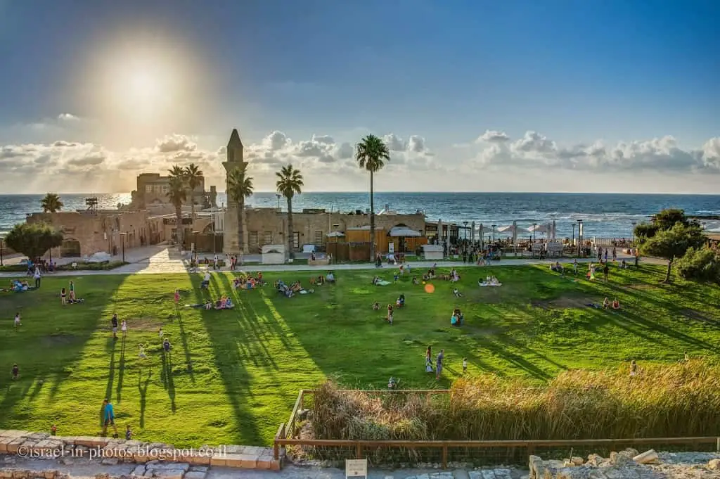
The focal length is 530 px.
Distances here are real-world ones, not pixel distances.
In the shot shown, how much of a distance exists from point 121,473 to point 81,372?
1000 centimetres

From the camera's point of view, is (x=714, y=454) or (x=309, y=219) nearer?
(x=714, y=454)

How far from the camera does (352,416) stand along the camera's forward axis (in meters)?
14.5

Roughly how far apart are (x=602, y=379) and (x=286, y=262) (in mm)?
32232

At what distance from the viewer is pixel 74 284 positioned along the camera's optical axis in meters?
36.4

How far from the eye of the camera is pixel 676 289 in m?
34.3

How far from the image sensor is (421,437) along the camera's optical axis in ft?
45.4

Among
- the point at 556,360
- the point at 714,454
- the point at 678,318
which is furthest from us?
the point at 678,318

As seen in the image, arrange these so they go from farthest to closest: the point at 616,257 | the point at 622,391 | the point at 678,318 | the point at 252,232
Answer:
the point at 252,232 → the point at 616,257 → the point at 678,318 → the point at 622,391

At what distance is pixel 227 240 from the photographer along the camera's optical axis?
2044 inches

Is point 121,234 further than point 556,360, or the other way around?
point 121,234

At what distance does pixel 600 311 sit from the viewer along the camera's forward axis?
99.1 feet

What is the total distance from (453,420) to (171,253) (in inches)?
1728

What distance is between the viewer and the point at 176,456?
1302 cm

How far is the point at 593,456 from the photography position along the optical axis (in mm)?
12297

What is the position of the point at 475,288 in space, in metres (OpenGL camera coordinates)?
(7.66, -3.26, -34.97)

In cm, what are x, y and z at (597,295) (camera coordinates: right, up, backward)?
(1495, -350, -3325)

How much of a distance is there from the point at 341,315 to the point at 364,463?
1772 centimetres

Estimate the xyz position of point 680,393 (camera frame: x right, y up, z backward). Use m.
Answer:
(9.50, -4.56, -15.62)

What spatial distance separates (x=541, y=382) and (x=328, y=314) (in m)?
13.2

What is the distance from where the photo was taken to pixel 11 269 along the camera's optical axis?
1644 inches

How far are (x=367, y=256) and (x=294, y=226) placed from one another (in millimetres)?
9665

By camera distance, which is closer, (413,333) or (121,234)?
(413,333)
